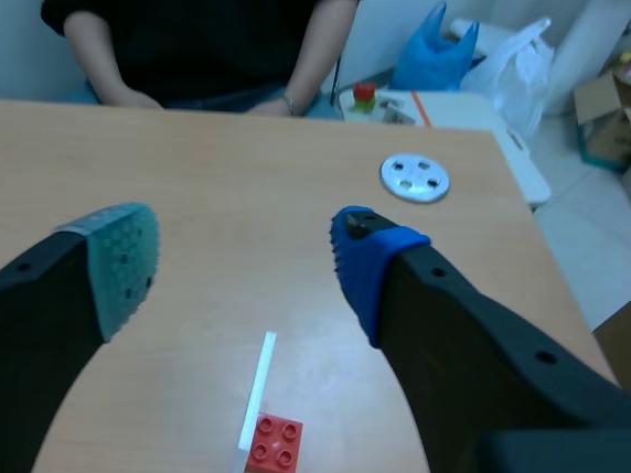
The estimated depth of the grey disc at column 415, row 178 from the camera is 46.6 centimeters.
Measured across, the grey disc at column 415, row 178 comes to 7.4 centimeters.
